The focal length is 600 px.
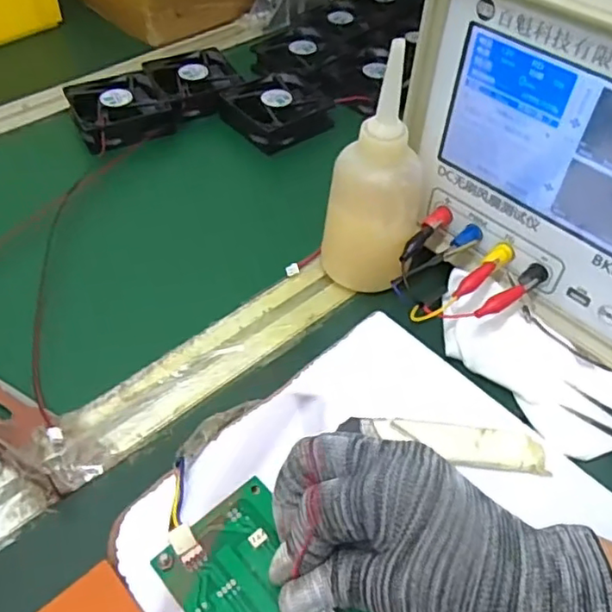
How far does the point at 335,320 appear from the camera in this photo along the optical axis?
408 mm

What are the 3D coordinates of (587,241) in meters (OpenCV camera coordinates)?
(0.163, -0.037, 0.346)

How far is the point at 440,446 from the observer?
32.3cm

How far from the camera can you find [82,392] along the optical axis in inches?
17.74

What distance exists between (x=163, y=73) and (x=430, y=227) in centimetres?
32.7

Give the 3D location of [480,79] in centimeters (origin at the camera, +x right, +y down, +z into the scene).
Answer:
(10.0, -13.0, 34.2)

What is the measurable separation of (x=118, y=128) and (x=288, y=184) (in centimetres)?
17.5

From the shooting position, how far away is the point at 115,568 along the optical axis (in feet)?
0.927

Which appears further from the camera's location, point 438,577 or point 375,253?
point 375,253

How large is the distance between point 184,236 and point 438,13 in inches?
12.07

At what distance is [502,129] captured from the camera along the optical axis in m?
0.349

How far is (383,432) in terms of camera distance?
0.327 m

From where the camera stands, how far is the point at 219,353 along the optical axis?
38.7 centimetres

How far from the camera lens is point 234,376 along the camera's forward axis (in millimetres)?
378

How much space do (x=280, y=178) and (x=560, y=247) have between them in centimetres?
32.3

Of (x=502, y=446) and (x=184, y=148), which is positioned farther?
(x=184, y=148)

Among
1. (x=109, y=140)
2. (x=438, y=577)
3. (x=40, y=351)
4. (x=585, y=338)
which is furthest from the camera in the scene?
(x=109, y=140)

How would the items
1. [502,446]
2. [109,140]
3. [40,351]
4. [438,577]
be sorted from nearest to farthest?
[438,577], [502,446], [40,351], [109,140]

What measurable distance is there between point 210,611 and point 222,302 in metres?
0.345

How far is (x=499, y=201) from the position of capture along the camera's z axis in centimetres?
37.6

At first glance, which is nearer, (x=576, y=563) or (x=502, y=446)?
(x=576, y=563)

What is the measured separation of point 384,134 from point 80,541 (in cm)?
28.5

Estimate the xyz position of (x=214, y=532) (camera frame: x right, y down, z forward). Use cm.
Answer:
(-4.5, 11.1, 29.3)
